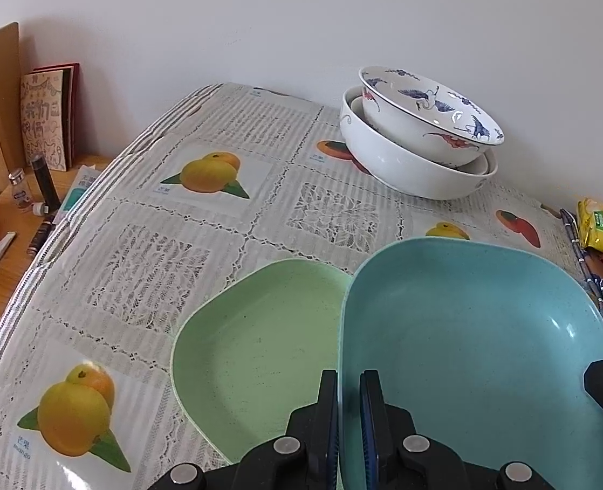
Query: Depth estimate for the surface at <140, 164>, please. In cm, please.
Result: About 31.0 centimetres
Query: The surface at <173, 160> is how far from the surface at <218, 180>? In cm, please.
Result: About 6.0 centimetres
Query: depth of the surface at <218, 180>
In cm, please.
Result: About 31.0 centimetres
